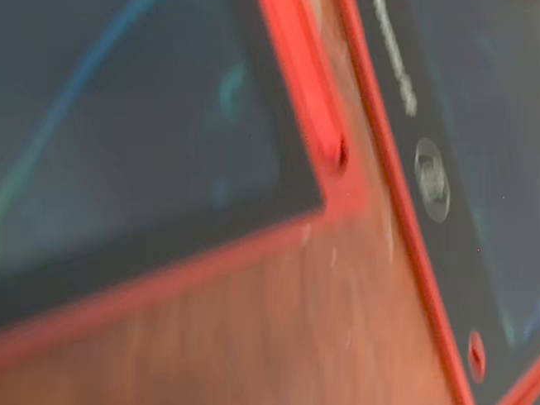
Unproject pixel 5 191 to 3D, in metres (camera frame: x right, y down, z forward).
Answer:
(-0.038, -0.002, 0.104)

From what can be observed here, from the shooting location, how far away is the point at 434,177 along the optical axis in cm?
16.2

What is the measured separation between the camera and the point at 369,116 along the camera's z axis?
15.3 cm

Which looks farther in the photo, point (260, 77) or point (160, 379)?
point (260, 77)

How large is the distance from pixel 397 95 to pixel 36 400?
4.18 inches

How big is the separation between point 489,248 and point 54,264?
12.1 cm

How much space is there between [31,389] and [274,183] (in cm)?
5.5

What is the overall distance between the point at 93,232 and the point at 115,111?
0.83 inches

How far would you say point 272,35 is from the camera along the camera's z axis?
0.455 ft

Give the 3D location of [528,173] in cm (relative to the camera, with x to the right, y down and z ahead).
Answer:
(9.7, -1.0, 19.4)

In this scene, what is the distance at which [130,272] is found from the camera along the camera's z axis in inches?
4.38

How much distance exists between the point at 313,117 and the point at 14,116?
6.0 centimetres

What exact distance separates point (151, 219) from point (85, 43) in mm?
31

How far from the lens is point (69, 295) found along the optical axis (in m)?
0.106

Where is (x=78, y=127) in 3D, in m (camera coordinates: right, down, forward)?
(-0.030, -0.012, 0.112)

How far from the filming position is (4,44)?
108 mm

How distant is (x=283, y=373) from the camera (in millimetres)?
123

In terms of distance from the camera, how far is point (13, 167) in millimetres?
105

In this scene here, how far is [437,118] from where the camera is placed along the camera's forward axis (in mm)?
168
